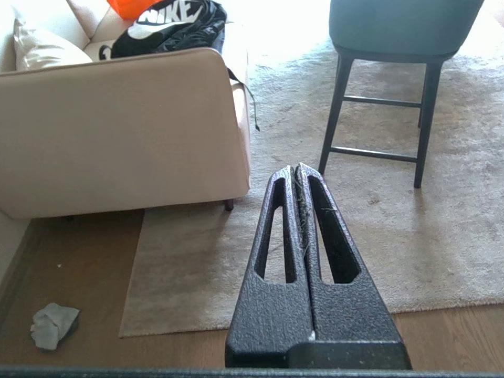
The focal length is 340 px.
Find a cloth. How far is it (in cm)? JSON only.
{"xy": [52, 324], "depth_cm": 102.4}
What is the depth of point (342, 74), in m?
1.075
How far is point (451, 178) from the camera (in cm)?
130.7
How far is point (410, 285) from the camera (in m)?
1.052
